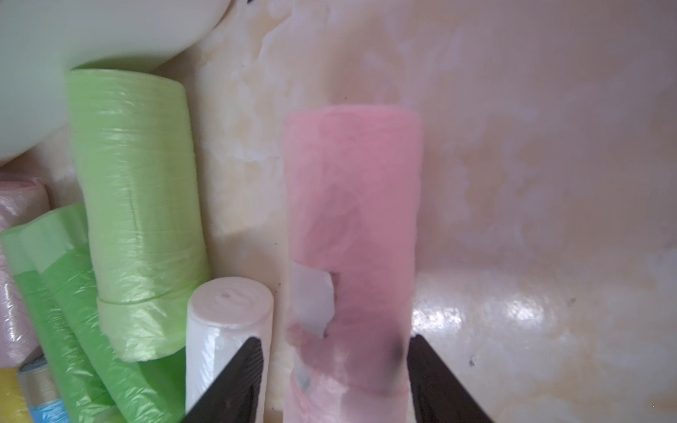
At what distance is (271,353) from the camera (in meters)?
0.16

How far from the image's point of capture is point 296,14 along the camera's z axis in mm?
119

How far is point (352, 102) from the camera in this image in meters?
0.12

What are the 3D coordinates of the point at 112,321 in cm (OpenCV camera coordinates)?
(-11.4, 5.1, 12.5)

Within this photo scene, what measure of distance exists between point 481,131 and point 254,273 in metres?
0.14

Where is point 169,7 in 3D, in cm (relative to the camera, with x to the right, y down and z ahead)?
(-6.7, -7.6, 9.7)

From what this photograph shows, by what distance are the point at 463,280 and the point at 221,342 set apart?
0.378 ft

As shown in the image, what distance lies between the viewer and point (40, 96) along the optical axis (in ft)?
0.41

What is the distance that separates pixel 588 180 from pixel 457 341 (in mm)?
84

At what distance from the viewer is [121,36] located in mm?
99

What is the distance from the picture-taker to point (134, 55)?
114 millimetres

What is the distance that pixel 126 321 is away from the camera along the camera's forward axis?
0.410 feet

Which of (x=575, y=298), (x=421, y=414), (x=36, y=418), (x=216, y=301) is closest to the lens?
(x=421, y=414)

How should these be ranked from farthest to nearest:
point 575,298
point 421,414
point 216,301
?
point 216,301, point 575,298, point 421,414

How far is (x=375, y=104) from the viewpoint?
0.12m

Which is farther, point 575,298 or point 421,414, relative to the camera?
point 575,298

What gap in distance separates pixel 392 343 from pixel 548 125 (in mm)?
98

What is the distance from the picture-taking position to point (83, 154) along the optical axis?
113 mm

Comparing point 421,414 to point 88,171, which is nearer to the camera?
point 421,414

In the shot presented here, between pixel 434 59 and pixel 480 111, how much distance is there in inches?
1.10

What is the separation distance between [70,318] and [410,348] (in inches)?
7.79

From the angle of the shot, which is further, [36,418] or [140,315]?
[36,418]

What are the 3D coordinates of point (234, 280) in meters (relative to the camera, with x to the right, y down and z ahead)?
(-0.062, 0.038, 0.151)
